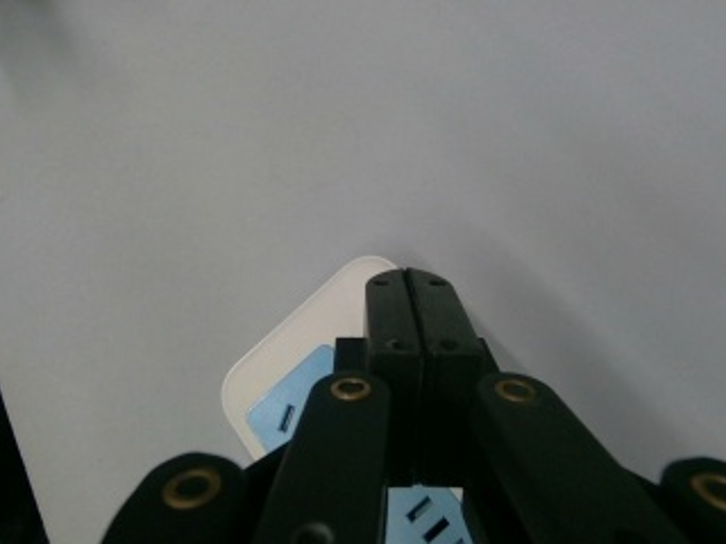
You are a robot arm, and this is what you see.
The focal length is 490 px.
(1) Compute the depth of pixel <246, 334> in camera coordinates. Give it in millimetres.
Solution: 190
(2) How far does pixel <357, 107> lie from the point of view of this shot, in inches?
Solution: 8.3
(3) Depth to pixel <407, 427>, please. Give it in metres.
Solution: 0.077
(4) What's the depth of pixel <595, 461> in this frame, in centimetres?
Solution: 5.7
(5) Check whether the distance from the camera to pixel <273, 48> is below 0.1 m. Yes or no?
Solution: No.
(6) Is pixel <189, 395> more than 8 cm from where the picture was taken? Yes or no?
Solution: Yes.
